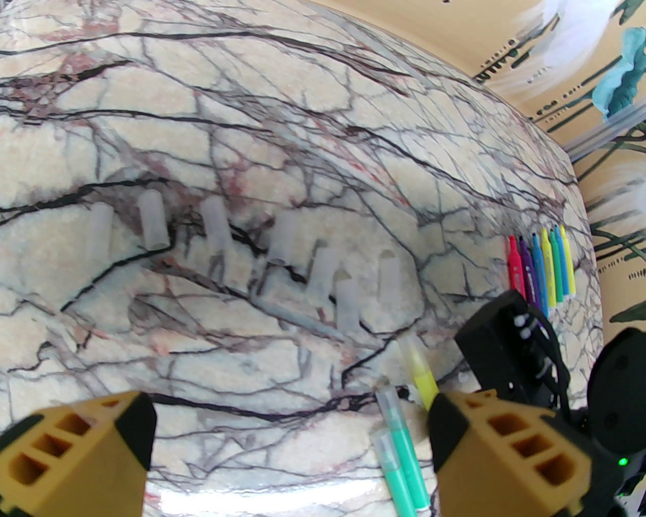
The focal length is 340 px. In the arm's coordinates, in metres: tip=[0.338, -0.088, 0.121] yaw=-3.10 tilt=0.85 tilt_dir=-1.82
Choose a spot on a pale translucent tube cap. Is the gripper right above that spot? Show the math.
Pale translucent tube cap: pixel (382, 440)
Spot straight below the gripper: (217, 379)
Error right in the image: about 0.117 m
Error up in the image: about -0.053 m
Image right, in the arm's axes = (cos(yaw), sin(yaw)) = (cos(-3.10), sin(-3.10)) = (-0.999, -0.042)
Image up, in the arm's axes = (-sin(yaw), cos(yaw)) = (0.042, -0.999)
Move = error right * image right + error up * image up = 0.117 * (-0.999, -0.042) + (-0.053) * (0.042, -0.999) = (-0.119, 0.048) m
Goal = tip + move = (0.338, -0.088) + (-0.119, 0.048) = (0.219, -0.040) m
Length of the move = sqrt((-0.119)^2 + 0.048^2) = 0.128 m
Lined up (within 0.02 m)? 0.128 >= 0.02, so no
